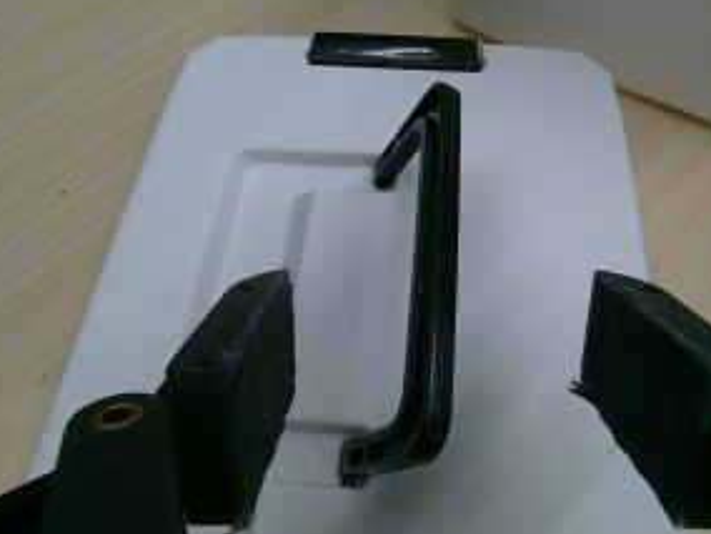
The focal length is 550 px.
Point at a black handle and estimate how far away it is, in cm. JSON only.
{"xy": [401, 445], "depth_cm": 12.2}
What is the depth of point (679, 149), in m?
0.226
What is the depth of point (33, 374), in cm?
18.8
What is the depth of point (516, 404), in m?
0.157
